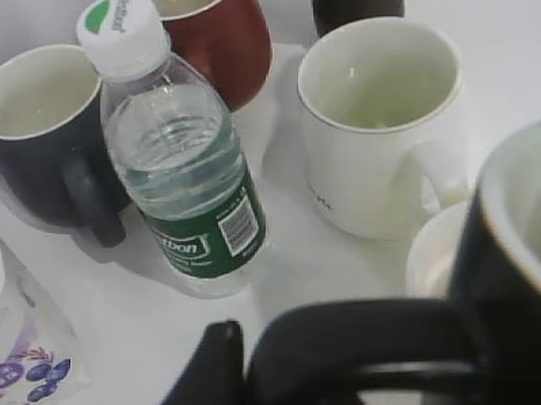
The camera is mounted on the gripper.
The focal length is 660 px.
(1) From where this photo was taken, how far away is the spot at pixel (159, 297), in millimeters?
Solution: 374 mm.
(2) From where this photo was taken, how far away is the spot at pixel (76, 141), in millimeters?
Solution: 353 mm.
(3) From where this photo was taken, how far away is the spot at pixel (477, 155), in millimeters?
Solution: 392 mm.
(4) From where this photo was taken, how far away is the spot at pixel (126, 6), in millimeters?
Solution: 254 mm.
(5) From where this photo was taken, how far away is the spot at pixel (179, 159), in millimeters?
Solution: 285 mm.
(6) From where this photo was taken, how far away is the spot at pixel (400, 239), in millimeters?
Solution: 364 mm.
